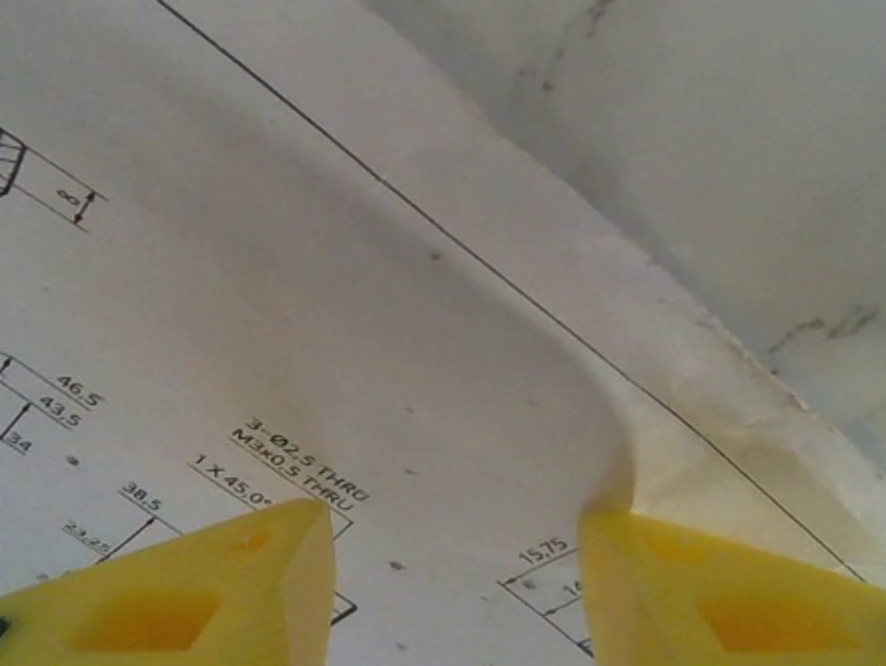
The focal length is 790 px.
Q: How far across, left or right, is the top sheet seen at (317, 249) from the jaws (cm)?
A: Left 1.4 cm
